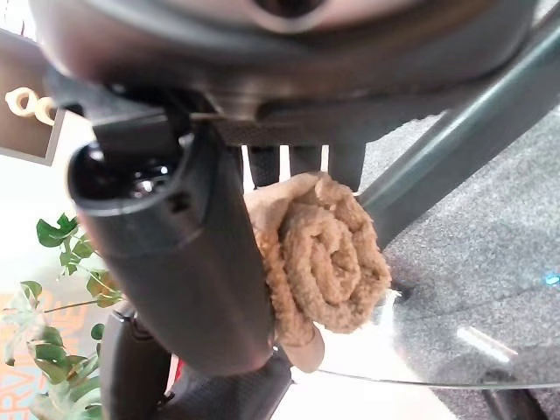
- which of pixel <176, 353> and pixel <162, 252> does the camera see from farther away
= pixel <176, 353>
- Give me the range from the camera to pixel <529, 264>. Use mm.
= 452
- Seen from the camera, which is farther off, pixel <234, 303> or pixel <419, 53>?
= pixel <234, 303>
